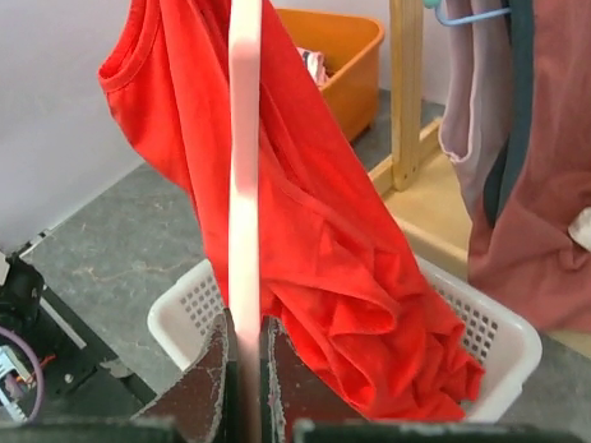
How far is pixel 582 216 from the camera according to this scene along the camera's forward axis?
0.548 m

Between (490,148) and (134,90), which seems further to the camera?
(490,148)

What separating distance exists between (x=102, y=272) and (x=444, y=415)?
556 mm

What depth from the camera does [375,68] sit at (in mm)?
836

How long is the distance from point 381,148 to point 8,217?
68.6 cm

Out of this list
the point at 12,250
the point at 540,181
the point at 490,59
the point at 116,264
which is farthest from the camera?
the point at 12,250

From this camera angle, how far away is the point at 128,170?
3.198 ft

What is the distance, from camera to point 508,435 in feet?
0.112

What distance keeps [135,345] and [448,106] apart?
0.490 metres

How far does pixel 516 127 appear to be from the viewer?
0.443 meters

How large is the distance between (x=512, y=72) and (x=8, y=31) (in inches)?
29.63

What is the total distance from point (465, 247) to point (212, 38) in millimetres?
492

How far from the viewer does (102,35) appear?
2.957ft

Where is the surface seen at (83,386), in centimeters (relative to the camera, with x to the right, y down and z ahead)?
(-27.9, 21.6, 62.4)

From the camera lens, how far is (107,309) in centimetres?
71.7

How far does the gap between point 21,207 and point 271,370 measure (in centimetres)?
94.7

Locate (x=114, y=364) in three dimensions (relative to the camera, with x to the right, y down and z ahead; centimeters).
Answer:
(-24.5, 19.3, 64.5)

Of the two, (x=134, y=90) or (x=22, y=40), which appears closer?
(x=134, y=90)

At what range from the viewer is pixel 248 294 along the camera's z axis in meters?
0.132

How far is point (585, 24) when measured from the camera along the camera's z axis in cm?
40.6

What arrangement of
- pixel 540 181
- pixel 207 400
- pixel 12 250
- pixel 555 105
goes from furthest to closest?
pixel 12 250 > pixel 540 181 > pixel 555 105 > pixel 207 400

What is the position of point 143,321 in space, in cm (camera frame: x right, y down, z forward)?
(-21.7, 14.2, 69.0)
